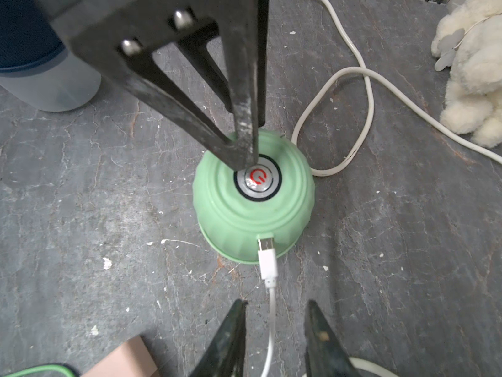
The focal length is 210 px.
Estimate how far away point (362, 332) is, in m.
0.211
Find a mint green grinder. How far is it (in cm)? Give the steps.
Pixel: (252, 204)
Opposite edges: (199, 222), (311, 175)
Span in the image = √((311 - 199)² + (222 - 175)²) = 121 px
Actual span ≈ 7.6 cm
Distance from the camera = focal length × actual span / span in the image = 210 × 7.6 / 121 = 13.2 cm
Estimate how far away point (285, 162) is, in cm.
13.6
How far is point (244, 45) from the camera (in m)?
0.074
